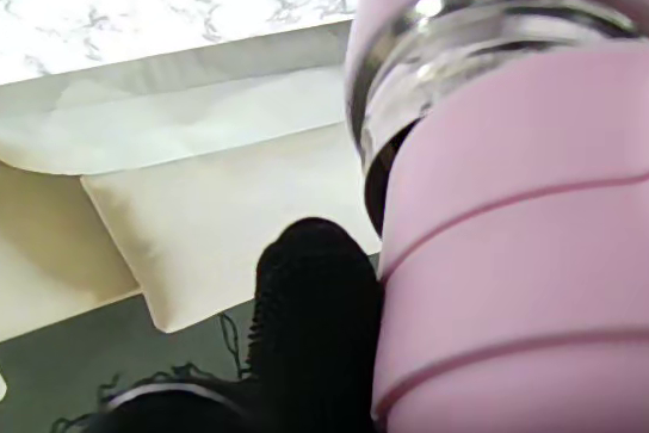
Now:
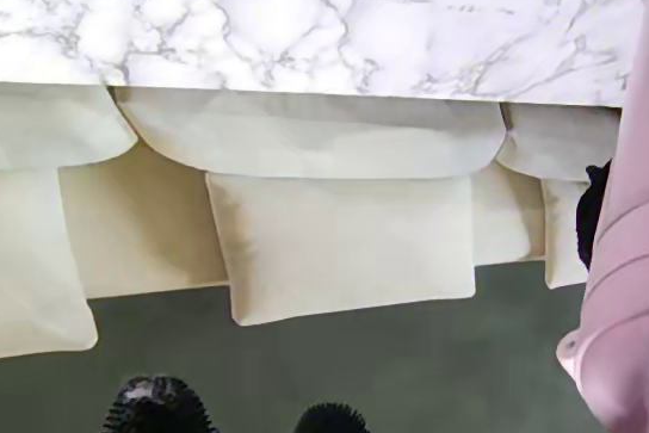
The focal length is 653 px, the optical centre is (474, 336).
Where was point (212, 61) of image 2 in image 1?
[11, 43]
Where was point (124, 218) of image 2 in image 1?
[0, 250]
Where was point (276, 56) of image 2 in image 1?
[84, 19]
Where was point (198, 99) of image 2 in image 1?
[43, 97]
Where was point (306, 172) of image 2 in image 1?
[194, 149]
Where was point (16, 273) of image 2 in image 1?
out of view
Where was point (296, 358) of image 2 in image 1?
[240, 351]
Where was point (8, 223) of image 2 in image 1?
out of view
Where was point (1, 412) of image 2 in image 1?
out of view
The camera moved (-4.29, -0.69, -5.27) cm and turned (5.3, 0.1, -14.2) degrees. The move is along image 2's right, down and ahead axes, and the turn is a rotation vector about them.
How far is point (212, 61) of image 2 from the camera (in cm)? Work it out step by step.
Match in image 1: (11, 43)
Lens distortion: small
Without the rotation = (11, 43) rotated by (-5.3, -0.1, 14.2) degrees = (104, 13)
Parallax in x = 104 - 212 = -108 px
Pixels from centre = 104 - 474 = -370 px
Depth = (focal length · move right - pixels from centre · move ahead) / parallax = (653 · (-4.29) - (-370) · (-5.27)) / (-108) = (-2801.37 - 1949.9) / (-108) = -4751.27 / (-108) = 44.0 cm
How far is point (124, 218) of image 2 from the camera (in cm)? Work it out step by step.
Match in image 1: (0, 250)
Lens distortion: small
Without the rotation = (0, 250) rotated by (-5.3, -0.1, 14.2) degrees = (33, 198)
Parallax in x = 33 - 124 = -91 px
Pixels from centre = 33 - 474 = -441 px
Depth = (focal length · move right - pixels from centre · move ahead) / parallax = (653 · (-4.29) - (-441) · (-5.27)) / (-91) = (-2801.37 - 2324.07) / (-91) = -5125.44 / (-91) = 56.3 cm
